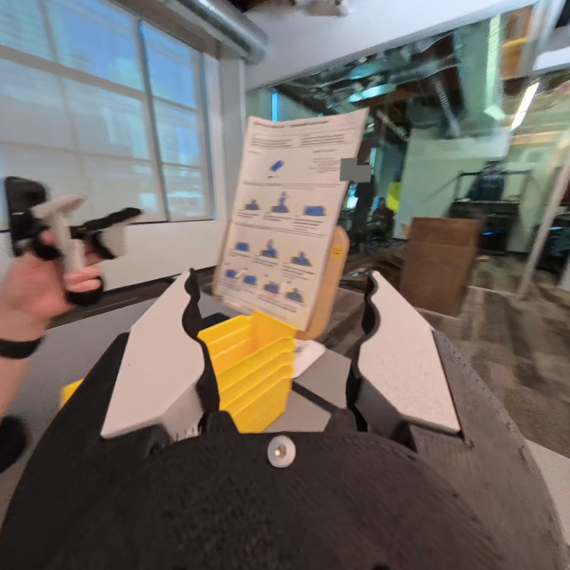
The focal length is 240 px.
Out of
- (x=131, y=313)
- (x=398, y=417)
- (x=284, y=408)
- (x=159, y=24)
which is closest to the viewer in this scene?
(x=398, y=417)

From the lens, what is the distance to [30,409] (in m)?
0.440

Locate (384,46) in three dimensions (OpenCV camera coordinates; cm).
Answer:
(89.6, -215.6, 215.9)

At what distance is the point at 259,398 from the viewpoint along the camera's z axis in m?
0.370

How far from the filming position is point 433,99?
491.6 centimetres

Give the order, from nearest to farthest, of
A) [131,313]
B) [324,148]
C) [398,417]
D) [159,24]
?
[398,417] < [324,148] < [131,313] < [159,24]

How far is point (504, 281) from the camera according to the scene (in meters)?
3.578

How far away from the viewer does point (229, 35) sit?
2.486 meters

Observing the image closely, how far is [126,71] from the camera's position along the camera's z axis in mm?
2470

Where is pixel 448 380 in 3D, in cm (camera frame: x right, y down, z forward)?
(4.7, 2.7, 6.9)

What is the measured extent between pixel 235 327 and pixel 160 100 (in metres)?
3.501

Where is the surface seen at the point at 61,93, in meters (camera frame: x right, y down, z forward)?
(-2.014, -1.723, 2.156)

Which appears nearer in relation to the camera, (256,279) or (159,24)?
(256,279)

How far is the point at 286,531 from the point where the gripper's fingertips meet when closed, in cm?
12.5

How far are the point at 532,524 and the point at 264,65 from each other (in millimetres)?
3903

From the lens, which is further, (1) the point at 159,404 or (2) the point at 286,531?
(1) the point at 159,404

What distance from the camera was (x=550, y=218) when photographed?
2670 mm

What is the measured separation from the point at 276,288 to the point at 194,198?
10.982 ft

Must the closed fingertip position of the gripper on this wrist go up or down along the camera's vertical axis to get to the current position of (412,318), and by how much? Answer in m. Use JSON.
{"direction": "down", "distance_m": 0.026}

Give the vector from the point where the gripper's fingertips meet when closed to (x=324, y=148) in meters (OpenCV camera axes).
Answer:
(0.082, -0.264, 0.331)

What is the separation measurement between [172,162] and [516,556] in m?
3.699

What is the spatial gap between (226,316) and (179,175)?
303.9 cm

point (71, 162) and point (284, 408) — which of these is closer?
point (284, 408)

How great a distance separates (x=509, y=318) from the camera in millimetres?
2428

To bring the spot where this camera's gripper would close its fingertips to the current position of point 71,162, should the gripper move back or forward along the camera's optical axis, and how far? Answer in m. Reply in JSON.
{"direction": "forward", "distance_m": 2.154}

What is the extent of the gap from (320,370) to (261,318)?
22.8cm

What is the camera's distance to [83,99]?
89.62 inches
